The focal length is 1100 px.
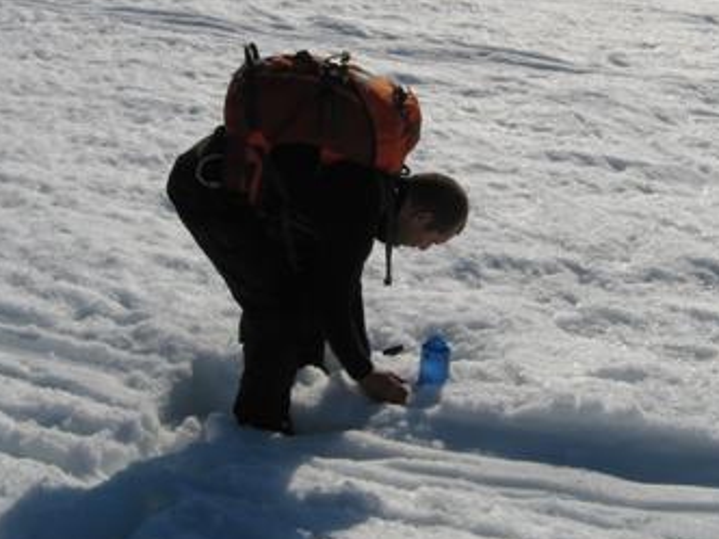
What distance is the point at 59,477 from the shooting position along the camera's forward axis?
3.08 m

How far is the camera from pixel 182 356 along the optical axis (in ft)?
12.2

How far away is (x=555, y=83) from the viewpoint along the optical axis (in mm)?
6600

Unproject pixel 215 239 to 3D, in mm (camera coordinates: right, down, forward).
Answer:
(-389, -82, 2958)

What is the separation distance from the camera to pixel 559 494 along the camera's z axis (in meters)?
3.09

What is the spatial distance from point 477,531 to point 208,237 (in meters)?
1.05

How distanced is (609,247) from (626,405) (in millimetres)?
1305

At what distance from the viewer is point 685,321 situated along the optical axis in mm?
3966

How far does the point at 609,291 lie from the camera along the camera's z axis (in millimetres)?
4215

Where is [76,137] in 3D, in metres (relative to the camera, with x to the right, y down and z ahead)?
(-1.51, -0.71, 5.82)

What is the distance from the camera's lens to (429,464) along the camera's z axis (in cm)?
320

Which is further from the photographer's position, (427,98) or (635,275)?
(427,98)

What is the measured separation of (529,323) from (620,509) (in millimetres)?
1051

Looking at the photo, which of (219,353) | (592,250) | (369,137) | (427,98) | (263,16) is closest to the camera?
(369,137)

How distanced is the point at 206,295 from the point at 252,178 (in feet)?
4.74

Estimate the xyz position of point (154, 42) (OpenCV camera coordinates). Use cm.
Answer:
(-144, -160, 759)

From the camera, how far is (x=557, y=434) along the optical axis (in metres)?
3.33

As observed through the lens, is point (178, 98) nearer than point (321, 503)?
No

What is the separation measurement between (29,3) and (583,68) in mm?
4542

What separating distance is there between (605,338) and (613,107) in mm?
2626

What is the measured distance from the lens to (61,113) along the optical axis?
6187 millimetres

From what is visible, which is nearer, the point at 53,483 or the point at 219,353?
the point at 53,483

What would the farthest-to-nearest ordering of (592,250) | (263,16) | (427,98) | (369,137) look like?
(263,16)
(427,98)
(592,250)
(369,137)
